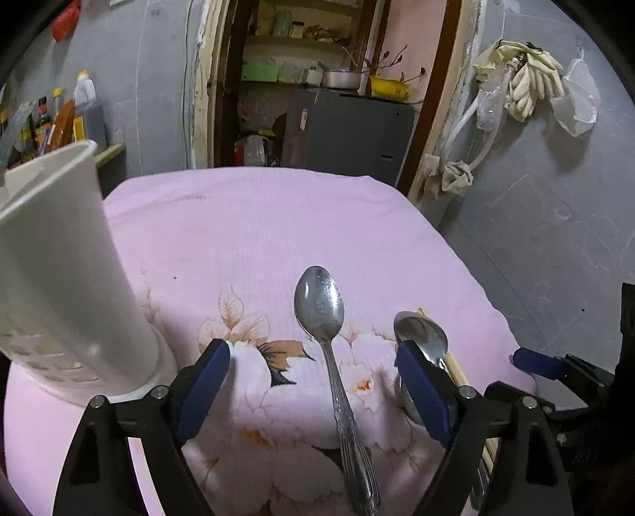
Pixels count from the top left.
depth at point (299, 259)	21 cm
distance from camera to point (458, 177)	57 cm
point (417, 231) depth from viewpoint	29 cm
